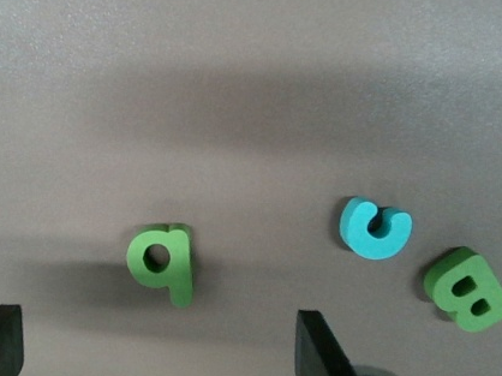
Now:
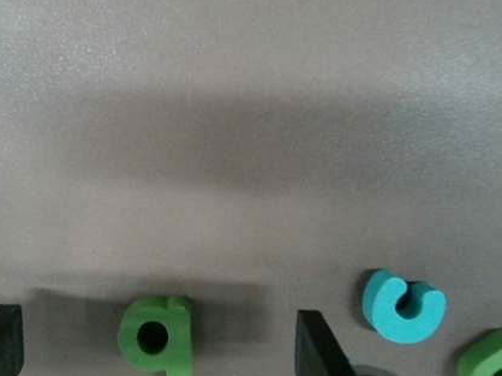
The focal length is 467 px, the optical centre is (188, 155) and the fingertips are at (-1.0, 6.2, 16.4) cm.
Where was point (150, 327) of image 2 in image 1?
[154, 248]
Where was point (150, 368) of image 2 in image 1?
[155, 284]
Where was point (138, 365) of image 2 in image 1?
[145, 282]
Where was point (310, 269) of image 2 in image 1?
[294, 199]
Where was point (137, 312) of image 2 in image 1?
[142, 236]
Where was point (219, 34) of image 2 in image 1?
[216, 17]
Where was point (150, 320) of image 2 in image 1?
[154, 242]
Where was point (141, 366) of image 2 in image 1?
[147, 283]
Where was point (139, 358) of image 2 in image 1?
[146, 276]
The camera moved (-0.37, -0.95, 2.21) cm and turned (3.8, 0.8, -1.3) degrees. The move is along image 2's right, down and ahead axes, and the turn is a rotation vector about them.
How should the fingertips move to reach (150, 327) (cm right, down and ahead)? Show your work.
Same point in image 1: (154, 248)
Lens distortion: small
With the camera's turn undone = (154, 248) rotated by (-3.8, -0.8, 1.3) degrees = (144, 280)
Parallax in y = 280 - 327 = -47 px
Pixels from centre = 280 - 155 = 125 px
Depth = (focal length · move down - pixels from centre · move ahead) / parallax = (467 · (-0.95) - 125 · 2.21) / (-47) = (-443.65 - 276.25) / (-47) = -719.9 / (-47) = 15.3 cm
Right of the camera = (x - centre x) · depth / focal length = (150 - 188) · 15.3 / 467 = -1.2 cm
Down from the camera = (y - centre y) · depth / focal length = (327 - 155) · 15.3 / 467 = 5.6 cm
Offset = (right, down, depth) - fingertips = (-1.2, 5.6, 15.3) - (-1.0, 6.2, 16.4) = (-0.2, -0.6, -1.1) cm
Between the fingers? yes
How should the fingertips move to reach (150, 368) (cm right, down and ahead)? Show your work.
Same point in image 1: (155, 284)
Lens distortion: small
With the camera's turn undone = (155, 284) rotated by (-3.8, -0.8, 1.3) degrees = (144, 317)
Parallax in y = 317 - 368 = -51 px
Pixels from centre = 317 - 155 = 162 px
Depth = (focal length · move down - pixels from centre · move ahead) / parallax = (467 · (-0.95) - 162 · 2.21) / (-51) = (-443.65 - 358.02) / (-51) = -801.67 / (-51) = 15.7 cm
Right of the camera = (x - centre x) · depth / focal length = (150 - 188) · 15.7 / 467 = -1.3 cm
Down from the camera = (y - centre y) · depth / focal length = (368 - 155) · 15.7 / 467 = 7.2 cm
Offset = (right, down, depth) - fingertips = (-1.3, 7.2, 15.7) - (-1.0, 6.2, 16.4) = (-0.3, 1.0, -0.7) cm
Between the fingers? yes
